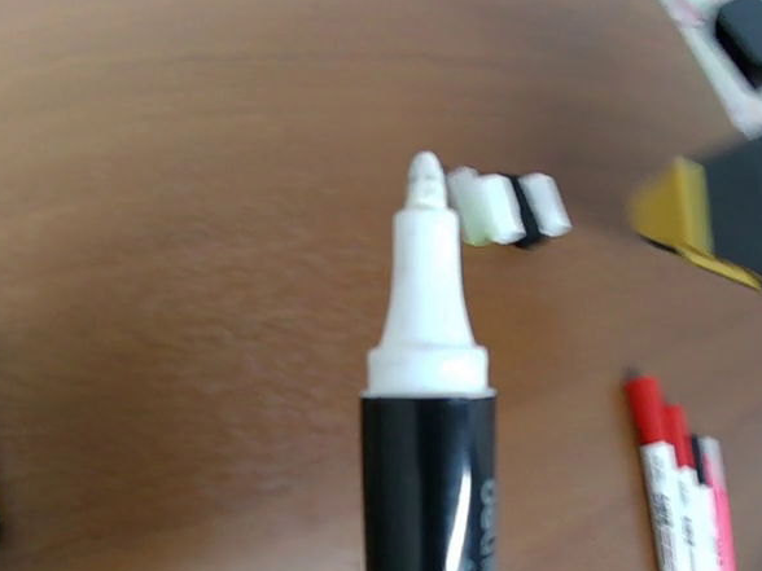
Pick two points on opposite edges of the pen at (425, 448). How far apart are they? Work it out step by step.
Real size ≈ 1.3 cm
Edges: (362, 449), (494, 447)
Size in pixels = √((494 − 362)² + (449 − 447)²) = 132 px
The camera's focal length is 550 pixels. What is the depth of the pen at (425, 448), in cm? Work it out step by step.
Depth = focal length × real size / size in pixels = 550 × 1.3 / 132 = 5.4 cm
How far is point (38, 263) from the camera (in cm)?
16.0
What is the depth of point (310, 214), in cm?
22.1
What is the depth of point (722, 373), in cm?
34.8
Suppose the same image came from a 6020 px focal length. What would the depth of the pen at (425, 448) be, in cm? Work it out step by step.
Depth = focal length × real size / size in pixels = 6020 × 1.3 / 132 = 59.3 cm
